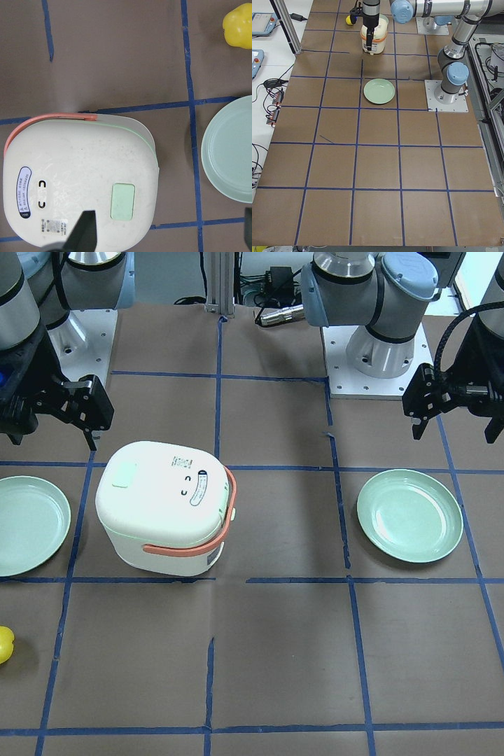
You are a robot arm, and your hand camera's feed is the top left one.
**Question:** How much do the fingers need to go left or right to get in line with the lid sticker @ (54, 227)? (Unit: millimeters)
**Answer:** It comes to 127 millimeters left.

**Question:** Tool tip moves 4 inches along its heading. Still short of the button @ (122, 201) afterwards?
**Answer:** Yep.

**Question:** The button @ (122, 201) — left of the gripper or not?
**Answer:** Yep.

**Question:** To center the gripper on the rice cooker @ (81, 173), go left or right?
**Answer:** I'm going with left.

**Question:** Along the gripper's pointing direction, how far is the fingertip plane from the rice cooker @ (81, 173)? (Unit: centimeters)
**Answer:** Roughly 12.1 centimeters ahead of the tips.

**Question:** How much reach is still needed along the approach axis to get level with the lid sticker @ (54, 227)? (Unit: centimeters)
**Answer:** 12.4 centimeters from the fingertips.

